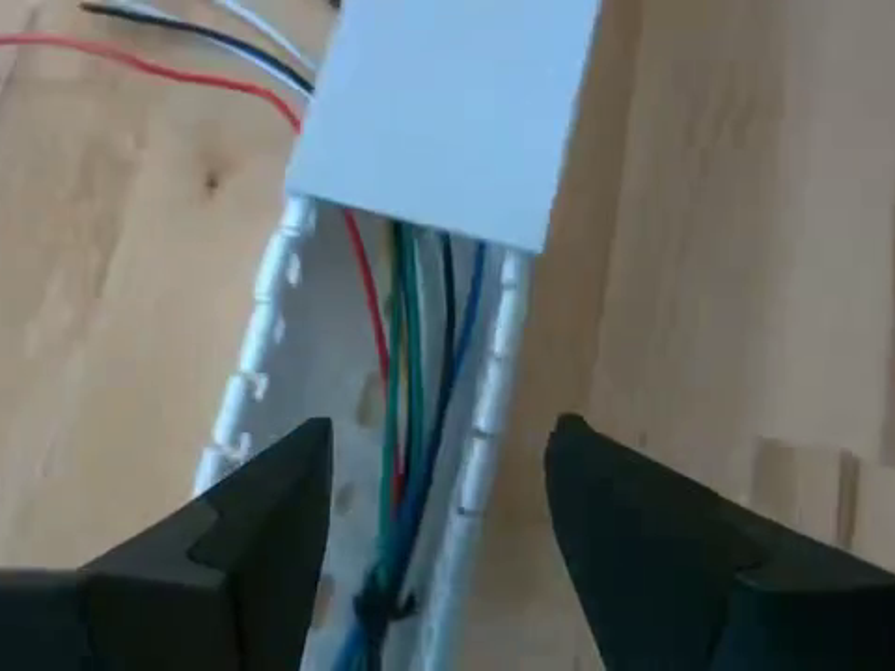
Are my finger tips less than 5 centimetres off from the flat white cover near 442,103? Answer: No.
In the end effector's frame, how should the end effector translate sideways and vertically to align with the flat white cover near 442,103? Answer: Right by 0.2 centimetres, up by 5.9 centimetres.
